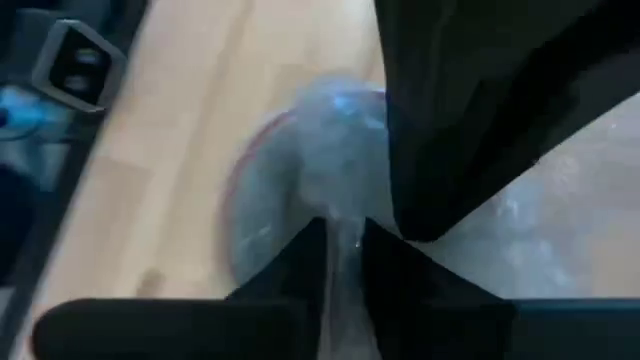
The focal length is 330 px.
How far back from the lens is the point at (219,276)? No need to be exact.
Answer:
Close to 8 inches.
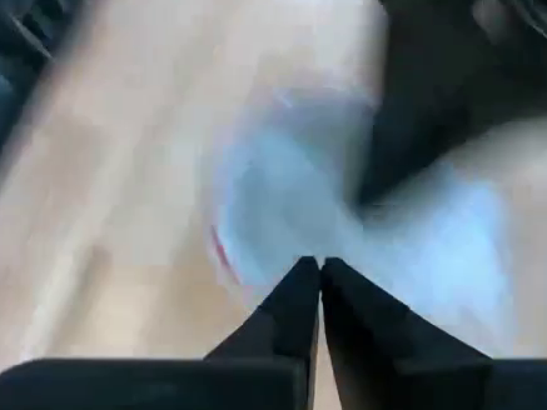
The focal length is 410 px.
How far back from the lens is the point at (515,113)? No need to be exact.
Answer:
Close to 4 inches.
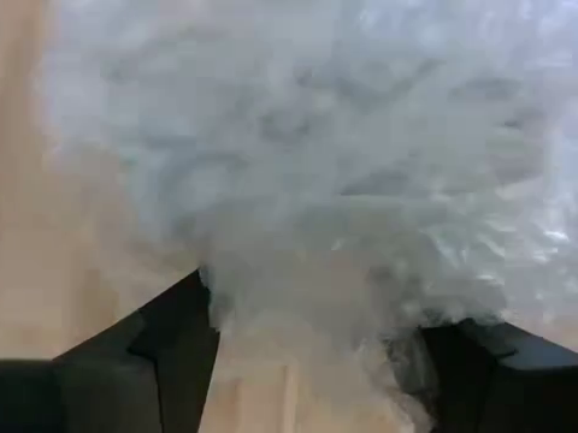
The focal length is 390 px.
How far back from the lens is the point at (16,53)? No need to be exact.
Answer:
Close to 6 inches.
